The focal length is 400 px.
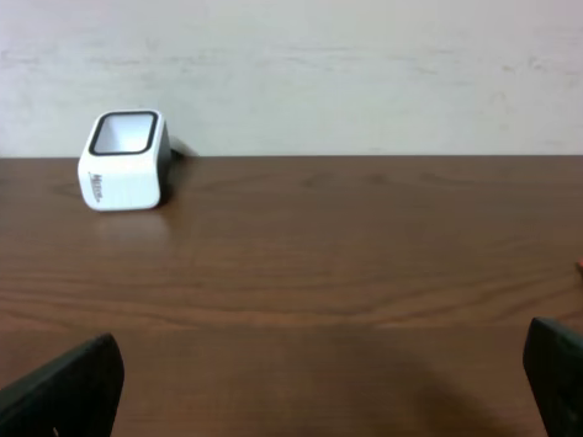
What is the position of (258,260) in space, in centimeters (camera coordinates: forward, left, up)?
(40.1, 3.2, -4.2)

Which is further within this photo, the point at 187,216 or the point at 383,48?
the point at 383,48

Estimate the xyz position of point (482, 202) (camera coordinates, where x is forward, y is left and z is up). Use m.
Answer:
(0.486, -0.239, 0.020)

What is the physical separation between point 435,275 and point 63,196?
465 millimetres

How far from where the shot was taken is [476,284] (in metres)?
0.359

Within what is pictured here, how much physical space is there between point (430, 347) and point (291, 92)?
15.75 inches

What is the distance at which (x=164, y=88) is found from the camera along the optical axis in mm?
574

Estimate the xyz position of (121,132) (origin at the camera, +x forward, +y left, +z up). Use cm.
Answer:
(50.0, 20.7, 10.6)

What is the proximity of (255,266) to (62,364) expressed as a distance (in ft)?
1.034

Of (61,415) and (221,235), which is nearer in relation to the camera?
(61,415)

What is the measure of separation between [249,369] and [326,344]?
0.200 feet

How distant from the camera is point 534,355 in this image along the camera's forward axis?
0.090 m

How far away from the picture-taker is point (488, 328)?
316 mm

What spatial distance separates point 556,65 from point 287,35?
14.67 inches

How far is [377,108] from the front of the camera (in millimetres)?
573

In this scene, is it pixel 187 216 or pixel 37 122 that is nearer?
pixel 187 216

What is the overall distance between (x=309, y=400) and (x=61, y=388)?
22.2 centimetres

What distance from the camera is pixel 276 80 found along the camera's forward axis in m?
0.560

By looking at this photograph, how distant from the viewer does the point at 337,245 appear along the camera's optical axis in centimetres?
41.8

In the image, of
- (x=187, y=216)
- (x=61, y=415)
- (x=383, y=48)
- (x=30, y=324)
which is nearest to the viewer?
(x=61, y=415)

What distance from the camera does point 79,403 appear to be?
81 mm

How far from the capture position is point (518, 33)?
511 millimetres

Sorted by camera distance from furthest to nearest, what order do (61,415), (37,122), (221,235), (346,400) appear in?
1. (37,122)
2. (221,235)
3. (346,400)
4. (61,415)
